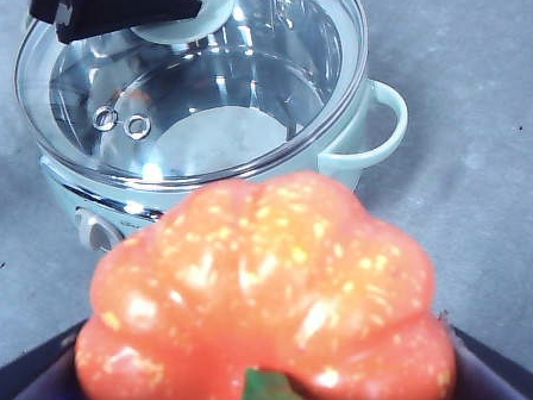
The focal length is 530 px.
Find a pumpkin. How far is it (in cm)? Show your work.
Pixel: (262, 345)
Endpoints: (76, 345), (451, 345)
Span in the image = 451 - 76 = 375 px
Real span ~ 6.7 cm
Distance from the camera = focal length * real span / span in the image = 530 * 6.7 / 375 = 9.5 cm
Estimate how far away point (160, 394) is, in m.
0.09
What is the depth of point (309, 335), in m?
0.09
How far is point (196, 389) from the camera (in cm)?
9.0
